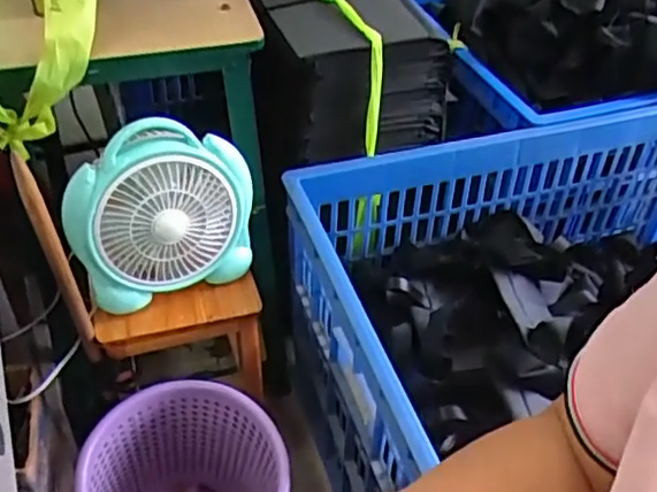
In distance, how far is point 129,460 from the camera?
101.9 cm

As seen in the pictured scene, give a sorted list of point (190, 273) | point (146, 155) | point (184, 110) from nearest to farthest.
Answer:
1. point (146, 155)
2. point (190, 273)
3. point (184, 110)

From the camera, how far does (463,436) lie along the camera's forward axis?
93.5cm

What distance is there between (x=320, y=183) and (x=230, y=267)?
0.209 meters

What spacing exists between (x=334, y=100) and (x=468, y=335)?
0.414 metres

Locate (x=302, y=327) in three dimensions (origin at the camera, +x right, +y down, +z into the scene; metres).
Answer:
(-0.048, 0.147, 1.289)

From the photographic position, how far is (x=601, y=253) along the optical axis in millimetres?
1437

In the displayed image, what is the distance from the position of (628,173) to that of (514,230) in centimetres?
25.6

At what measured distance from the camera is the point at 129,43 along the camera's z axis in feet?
2.971

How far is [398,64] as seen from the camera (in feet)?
3.654

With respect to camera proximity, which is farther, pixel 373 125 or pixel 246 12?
pixel 373 125

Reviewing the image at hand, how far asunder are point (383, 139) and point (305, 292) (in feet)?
0.972

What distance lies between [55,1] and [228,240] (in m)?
0.358

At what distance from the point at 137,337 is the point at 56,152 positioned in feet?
2.232

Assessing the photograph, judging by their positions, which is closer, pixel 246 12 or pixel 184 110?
pixel 246 12

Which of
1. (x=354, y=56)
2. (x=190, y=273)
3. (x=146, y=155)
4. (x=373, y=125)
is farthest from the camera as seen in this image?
(x=373, y=125)

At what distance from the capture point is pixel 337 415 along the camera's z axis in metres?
1.120

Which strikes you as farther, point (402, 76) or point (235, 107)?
point (402, 76)

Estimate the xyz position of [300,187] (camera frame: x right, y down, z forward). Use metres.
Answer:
(-0.041, -0.086, 1.056)

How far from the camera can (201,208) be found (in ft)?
2.958

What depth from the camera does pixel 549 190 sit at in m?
1.265

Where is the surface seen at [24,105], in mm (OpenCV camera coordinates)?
(-360, -167, 829)

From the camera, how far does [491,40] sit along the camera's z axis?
4.270 ft
